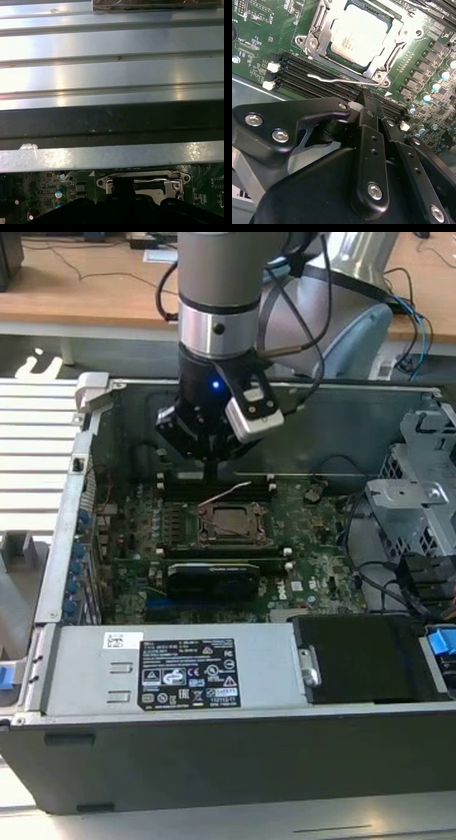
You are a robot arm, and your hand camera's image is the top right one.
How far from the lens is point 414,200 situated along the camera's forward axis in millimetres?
67

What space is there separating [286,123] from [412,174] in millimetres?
57

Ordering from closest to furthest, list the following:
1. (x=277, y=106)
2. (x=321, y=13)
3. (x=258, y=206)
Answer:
(x=258, y=206), (x=277, y=106), (x=321, y=13)

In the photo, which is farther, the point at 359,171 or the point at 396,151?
the point at 396,151

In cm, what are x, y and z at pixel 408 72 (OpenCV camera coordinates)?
(6.5, -4.0, 18.3)

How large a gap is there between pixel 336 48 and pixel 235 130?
0.409 feet

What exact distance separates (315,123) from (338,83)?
4.14 inches

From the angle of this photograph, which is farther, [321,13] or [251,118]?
[321,13]

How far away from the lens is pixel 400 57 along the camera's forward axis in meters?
0.176

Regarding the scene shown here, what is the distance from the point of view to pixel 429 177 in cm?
9.7

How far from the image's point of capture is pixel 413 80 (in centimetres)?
18.3

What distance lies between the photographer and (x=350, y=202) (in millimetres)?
62

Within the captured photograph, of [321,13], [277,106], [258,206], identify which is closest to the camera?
[258,206]

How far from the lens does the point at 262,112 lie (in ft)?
0.254

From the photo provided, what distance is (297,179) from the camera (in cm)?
6.3

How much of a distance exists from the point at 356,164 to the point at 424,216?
0.095 ft

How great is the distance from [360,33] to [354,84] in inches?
2.07

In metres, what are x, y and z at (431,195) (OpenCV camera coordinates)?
(0.034, 0.033, 0.070)

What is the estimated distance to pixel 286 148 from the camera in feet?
0.222

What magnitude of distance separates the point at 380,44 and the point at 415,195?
0.440 ft

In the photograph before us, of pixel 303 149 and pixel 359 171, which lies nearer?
pixel 359 171

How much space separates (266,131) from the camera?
7.0cm

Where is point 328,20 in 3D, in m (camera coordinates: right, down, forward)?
(-0.013, -0.078, 0.158)
